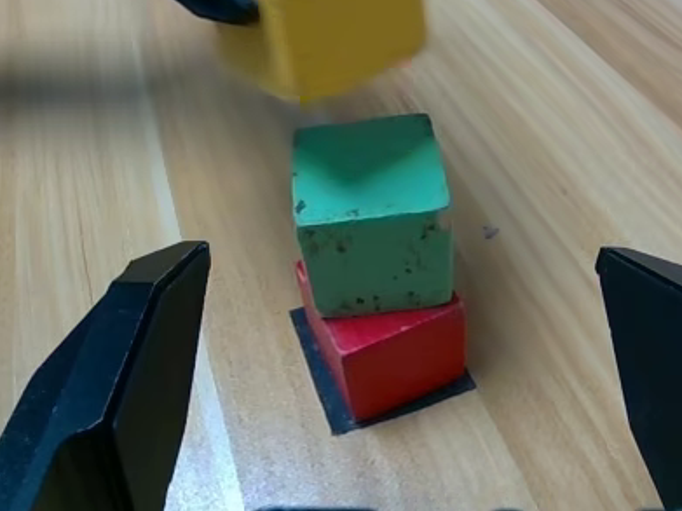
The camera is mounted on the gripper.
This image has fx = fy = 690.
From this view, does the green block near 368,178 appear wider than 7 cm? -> no
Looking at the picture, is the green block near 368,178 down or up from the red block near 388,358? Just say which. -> up
